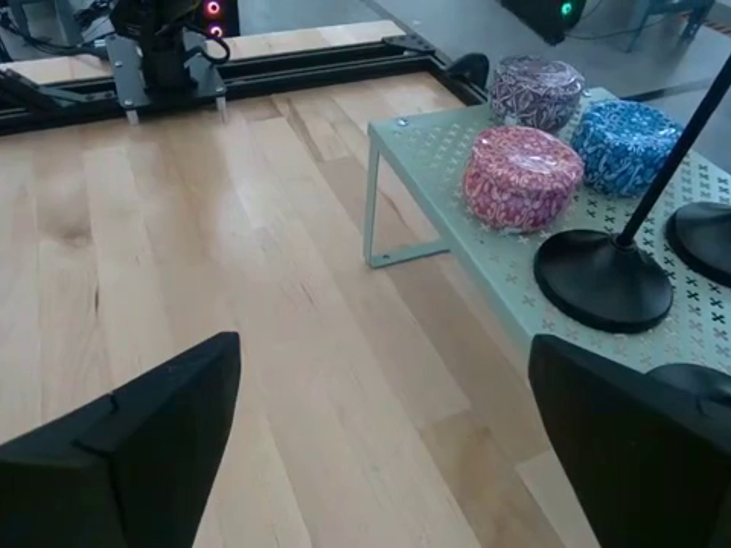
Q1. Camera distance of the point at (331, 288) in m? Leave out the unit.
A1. 0.428

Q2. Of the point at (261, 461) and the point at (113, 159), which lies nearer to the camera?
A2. point at (261, 461)

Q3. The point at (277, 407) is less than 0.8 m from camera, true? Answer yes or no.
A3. Yes.

